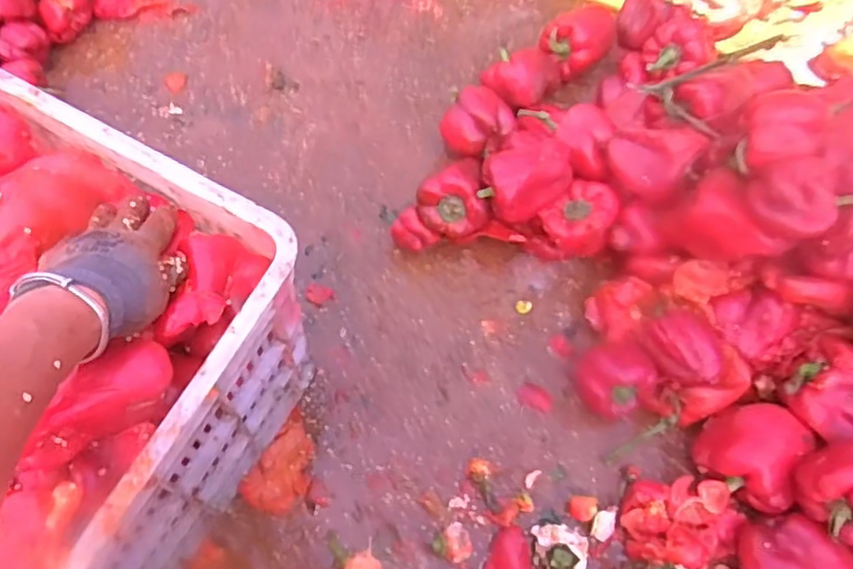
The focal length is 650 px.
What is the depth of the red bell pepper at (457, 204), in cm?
75.5
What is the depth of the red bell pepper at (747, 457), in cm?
65.5
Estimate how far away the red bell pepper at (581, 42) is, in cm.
86.1
